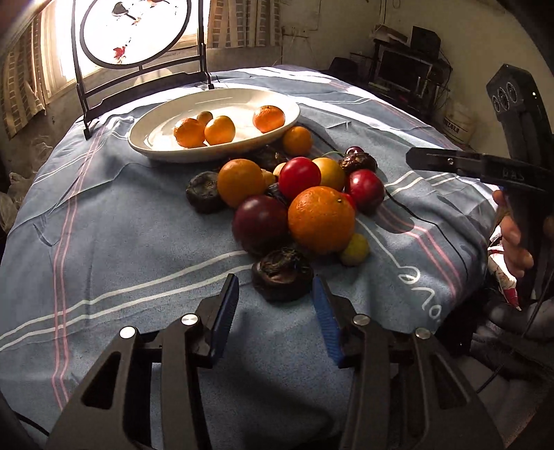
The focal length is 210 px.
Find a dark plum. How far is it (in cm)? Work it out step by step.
Location: (260, 224)
Opposite edges: (234, 238), (287, 210)
Apparent span = sqrt((287 - 234)**2 + (238 - 210)**2) = 60 px
Actual span ~ 3.9 cm
Distance = focal length * actual span / apparent span = 210 * 3.9 / 60 = 13.7 cm
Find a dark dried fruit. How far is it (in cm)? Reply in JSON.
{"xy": [282, 273], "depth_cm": 12.1}
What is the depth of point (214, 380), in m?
0.084
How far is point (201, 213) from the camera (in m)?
0.180
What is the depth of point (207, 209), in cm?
17.5
